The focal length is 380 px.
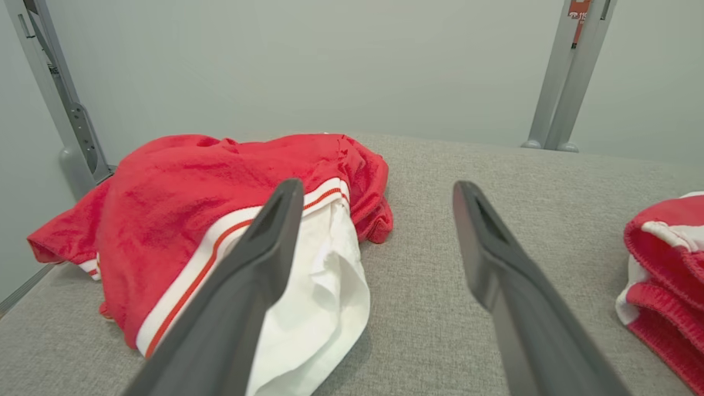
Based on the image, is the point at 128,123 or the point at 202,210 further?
the point at 128,123

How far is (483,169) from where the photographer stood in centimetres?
36.1

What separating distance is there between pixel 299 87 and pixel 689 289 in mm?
662

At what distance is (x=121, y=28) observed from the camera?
722 millimetres

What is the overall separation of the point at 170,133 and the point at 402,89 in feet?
1.730

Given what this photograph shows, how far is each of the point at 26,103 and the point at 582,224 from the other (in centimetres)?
75.3

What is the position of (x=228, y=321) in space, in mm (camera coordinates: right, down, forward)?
(-21, 22, 68)

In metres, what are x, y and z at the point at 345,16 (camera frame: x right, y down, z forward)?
(-0.010, -0.317, 0.634)

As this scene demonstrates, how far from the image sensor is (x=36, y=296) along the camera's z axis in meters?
0.266

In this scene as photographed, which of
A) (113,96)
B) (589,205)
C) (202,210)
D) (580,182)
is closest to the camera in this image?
(202,210)

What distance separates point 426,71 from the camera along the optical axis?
66.1cm

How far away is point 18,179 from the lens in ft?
1.891

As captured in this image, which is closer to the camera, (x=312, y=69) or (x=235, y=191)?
(x=235, y=191)

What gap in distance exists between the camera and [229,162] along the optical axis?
0.773ft

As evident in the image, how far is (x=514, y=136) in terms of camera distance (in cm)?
69.9

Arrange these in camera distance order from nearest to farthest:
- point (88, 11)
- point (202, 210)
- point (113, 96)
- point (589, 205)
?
1. point (202, 210)
2. point (589, 205)
3. point (88, 11)
4. point (113, 96)

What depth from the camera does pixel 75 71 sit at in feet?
2.613

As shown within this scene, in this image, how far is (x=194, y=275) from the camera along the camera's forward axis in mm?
229

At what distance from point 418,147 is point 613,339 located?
9.93 inches

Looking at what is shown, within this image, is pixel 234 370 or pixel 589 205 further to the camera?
pixel 589 205

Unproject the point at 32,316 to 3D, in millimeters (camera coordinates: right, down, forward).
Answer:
(-207, 77, 249)

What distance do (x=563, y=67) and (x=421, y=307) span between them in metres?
0.579

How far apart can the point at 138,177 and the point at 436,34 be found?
54.7 centimetres
